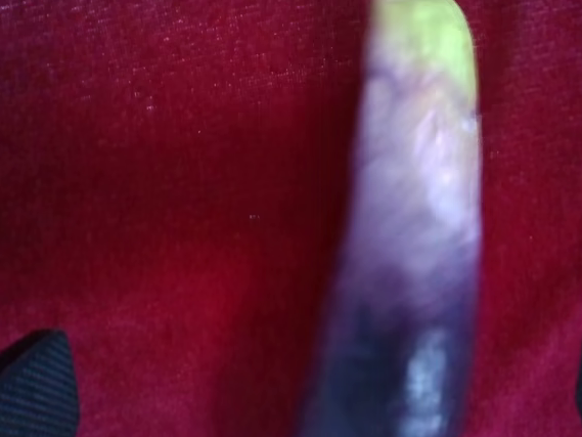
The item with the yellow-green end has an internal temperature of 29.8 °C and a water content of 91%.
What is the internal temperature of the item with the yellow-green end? 29.8 °C
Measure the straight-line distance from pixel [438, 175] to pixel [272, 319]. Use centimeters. 6.7
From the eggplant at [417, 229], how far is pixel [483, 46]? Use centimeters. 5.2
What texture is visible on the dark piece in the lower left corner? Its surface has fine parallel ridges.
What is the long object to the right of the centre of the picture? An eggplant
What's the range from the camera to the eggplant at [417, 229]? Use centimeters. 16.6
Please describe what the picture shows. The picture shows a blurred, glossy purple eggplant with a yellow-green end lying on red fabric, with dark gripper parts at the edges.
